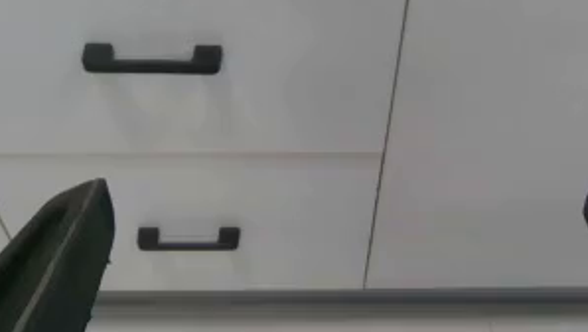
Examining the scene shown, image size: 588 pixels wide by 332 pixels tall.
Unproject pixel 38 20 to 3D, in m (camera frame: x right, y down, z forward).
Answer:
(-0.190, -0.107, 0.494)

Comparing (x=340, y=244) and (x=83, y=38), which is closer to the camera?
(x=83, y=38)

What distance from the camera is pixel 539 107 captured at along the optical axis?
0.546 m

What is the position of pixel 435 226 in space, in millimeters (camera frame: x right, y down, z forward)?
(144, 62, 657)

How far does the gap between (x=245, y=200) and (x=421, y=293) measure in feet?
1.004

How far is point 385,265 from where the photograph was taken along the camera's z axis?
0.705 meters

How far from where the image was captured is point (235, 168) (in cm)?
59.9

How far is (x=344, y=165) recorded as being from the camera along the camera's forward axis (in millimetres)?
593

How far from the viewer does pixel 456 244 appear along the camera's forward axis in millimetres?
679

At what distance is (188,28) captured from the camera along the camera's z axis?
495 mm

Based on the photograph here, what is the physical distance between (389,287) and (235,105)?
0.315m

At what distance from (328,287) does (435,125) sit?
0.258 m

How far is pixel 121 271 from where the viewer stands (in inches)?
28.26

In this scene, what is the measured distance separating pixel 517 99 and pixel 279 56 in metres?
0.201

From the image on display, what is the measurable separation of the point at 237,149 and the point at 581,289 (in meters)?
0.480

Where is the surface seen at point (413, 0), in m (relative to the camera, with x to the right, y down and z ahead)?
(0.086, -0.117, 0.476)

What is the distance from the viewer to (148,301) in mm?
804

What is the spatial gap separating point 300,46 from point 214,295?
0.406 meters

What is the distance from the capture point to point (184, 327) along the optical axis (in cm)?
78.7

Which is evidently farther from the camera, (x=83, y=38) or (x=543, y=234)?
(x=543, y=234)
